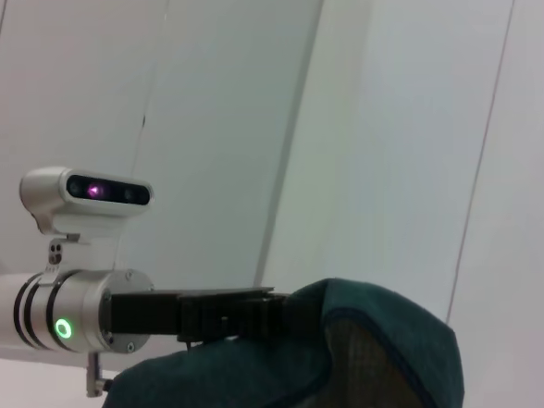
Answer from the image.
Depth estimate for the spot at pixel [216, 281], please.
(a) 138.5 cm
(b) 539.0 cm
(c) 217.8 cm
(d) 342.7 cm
(a)
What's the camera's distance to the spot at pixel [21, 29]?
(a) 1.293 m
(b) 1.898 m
(a)
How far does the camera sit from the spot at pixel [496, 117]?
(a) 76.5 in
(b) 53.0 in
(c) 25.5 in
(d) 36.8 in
(c)
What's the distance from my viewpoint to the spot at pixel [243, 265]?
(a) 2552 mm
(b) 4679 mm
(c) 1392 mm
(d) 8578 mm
(c)
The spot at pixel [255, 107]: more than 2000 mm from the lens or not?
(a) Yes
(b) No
(b)
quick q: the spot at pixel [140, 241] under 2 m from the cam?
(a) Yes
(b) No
(a)
